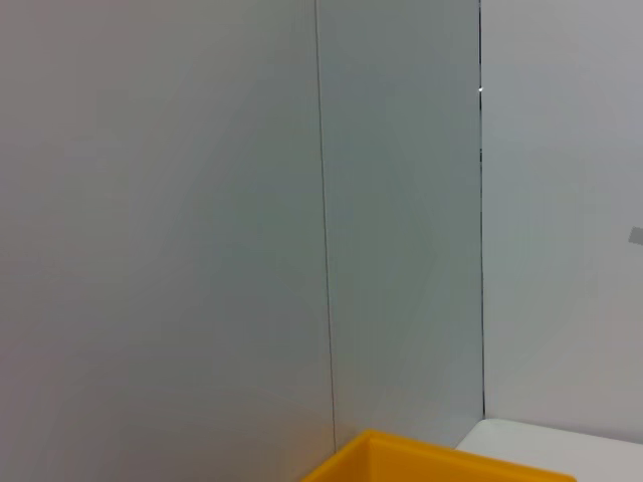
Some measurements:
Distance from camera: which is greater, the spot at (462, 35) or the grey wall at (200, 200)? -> spot at (462, 35)
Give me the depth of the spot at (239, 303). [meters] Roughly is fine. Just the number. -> 0.42
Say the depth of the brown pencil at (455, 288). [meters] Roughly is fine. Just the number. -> Not in the image
